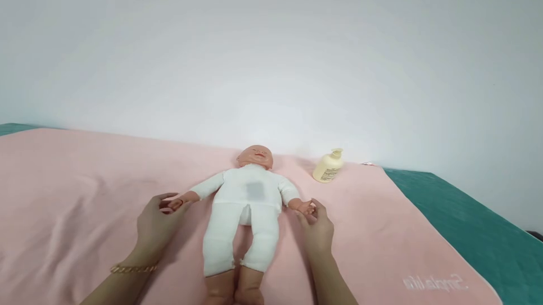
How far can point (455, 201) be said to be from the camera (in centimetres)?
66.1

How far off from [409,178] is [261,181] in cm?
68.6

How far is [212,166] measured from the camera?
609 mm

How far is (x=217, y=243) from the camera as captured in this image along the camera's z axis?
13.13 inches

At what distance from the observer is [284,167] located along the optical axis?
2.107 ft

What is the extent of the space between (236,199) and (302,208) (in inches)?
6.20

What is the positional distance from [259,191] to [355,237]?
0.27m

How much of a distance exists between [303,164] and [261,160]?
0.820 ft

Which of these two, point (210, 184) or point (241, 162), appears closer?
point (210, 184)

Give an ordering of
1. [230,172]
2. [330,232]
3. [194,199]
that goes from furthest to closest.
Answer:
[230,172] > [194,199] > [330,232]

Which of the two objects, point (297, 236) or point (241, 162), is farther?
point (241, 162)

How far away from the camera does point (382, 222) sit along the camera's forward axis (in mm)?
482

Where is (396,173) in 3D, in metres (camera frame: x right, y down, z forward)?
(0.564, 0.123, 0.781)

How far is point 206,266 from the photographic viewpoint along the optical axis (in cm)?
31.0

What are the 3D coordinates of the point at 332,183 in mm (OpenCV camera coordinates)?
(215, 142, 621)

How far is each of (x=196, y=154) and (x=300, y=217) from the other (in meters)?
0.47

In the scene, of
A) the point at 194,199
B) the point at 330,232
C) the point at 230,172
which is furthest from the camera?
the point at 230,172

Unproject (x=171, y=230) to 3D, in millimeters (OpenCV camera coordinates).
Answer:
(-185, 191, 347)

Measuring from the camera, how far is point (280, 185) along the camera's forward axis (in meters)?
0.51

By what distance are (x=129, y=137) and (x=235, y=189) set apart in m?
0.70

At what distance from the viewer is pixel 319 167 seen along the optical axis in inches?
23.51

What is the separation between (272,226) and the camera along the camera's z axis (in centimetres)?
37.4

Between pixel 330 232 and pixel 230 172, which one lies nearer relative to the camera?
pixel 330 232
